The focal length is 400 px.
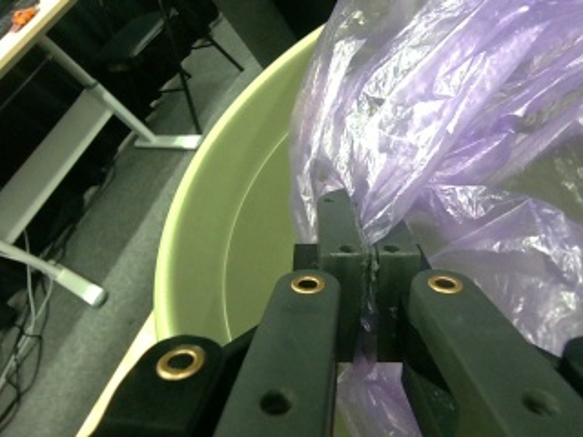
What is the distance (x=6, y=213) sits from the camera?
1.627 metres

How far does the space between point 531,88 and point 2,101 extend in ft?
6.599

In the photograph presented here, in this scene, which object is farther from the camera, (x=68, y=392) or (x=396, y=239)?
(x=68, y=392)

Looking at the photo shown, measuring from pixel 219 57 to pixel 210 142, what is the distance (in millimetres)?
2212

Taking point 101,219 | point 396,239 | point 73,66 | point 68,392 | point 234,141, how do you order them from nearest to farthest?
point 396,239
point 234,141
point 68,392
point 73,66
point 101,219

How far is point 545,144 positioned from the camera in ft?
0.365

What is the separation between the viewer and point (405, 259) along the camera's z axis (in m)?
0.082

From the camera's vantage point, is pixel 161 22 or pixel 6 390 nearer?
pixel 6 390

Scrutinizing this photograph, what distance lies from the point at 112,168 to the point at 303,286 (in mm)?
2233

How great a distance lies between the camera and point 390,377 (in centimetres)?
8.8

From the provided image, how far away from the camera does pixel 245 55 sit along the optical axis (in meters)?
2.062

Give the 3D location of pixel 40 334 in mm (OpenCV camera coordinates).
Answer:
(-984, 457, 1626)

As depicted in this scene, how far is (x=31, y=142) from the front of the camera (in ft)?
5.773

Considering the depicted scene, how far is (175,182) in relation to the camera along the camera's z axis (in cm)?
175.6

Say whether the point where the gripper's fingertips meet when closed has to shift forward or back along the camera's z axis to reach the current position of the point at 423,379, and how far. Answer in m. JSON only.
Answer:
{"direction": "back", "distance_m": 0.039}

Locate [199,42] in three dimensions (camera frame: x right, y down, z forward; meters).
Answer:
(-0.527, -1.016, 2.323)

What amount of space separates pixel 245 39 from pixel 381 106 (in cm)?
141.6

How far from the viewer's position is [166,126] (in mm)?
2043

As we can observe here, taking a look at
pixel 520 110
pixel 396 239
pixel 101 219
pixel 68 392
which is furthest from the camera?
pixel 101 219

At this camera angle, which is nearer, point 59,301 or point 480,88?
point 480,88

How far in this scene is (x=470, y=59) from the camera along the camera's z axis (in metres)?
0.114

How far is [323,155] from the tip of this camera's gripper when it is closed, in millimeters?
32

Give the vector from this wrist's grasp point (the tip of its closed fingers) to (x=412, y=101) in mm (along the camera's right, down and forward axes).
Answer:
(19, -43, 5)

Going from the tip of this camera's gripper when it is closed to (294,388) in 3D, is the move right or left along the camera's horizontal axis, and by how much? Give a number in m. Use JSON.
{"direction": "left", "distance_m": 0.018}

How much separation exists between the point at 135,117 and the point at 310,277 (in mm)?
2215

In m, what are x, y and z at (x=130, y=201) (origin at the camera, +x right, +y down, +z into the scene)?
(-0.726, -0.078, 1.848)

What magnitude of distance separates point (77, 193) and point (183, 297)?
6.887 ft
